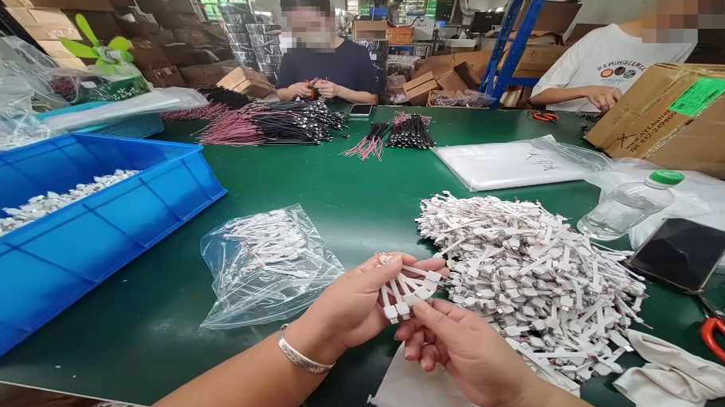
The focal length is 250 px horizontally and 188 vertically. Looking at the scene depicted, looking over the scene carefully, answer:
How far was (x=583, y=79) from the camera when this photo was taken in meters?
0.973

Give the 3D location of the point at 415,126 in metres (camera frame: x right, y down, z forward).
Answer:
(0.162, -0.312, 0.772)

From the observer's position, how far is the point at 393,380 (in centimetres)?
23.7

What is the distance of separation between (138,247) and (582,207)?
0.845 metres

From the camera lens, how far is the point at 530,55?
1583 millimetres

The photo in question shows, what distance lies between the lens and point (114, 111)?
70.2 cm

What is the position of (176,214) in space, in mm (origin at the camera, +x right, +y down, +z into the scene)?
(-320, 25, 436)

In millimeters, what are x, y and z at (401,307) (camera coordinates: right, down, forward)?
(37, 130, 229)

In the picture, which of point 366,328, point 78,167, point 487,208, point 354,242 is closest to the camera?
point 366,328

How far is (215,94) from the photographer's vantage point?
3.507 feet

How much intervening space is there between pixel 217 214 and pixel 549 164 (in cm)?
76.6

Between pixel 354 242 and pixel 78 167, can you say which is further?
pixel 78 167

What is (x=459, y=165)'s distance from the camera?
60.5 cm

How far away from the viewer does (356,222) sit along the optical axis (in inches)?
17.76

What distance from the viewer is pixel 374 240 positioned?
0.413m

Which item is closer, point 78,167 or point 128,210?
point 128,210

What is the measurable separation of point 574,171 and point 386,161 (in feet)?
1.437

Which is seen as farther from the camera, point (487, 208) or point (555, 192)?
point (555, 192)

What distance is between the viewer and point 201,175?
18.22 inches

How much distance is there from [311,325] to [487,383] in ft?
0.471

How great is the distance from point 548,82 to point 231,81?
2.558 meters

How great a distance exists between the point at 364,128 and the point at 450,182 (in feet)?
1.516

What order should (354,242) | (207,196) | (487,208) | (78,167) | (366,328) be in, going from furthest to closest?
(78,167) → (207,196) → (354,242) → (487,208) → (366,328)
